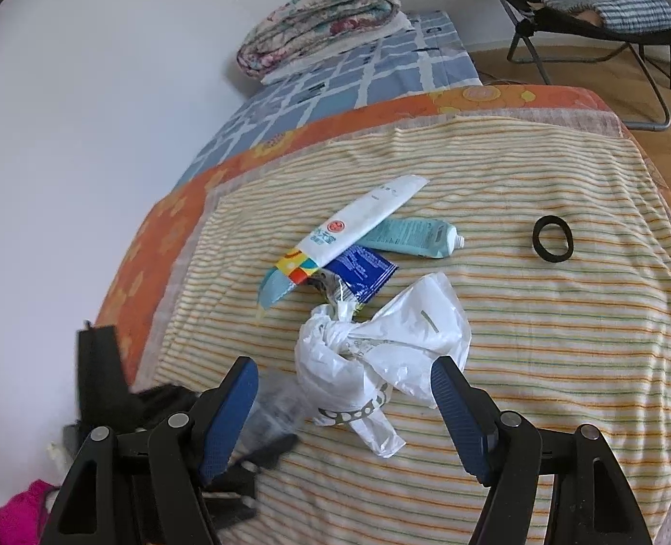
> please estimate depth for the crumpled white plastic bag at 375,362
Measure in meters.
Around 0.145 m
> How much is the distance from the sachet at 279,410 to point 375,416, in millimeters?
Around 88 mm
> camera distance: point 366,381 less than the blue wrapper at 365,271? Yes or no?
Yes
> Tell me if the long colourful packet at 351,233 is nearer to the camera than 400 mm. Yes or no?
Yes
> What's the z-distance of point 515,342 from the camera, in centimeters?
Around 16.1 cm
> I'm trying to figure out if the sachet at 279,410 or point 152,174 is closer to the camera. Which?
The sachet at 279,410
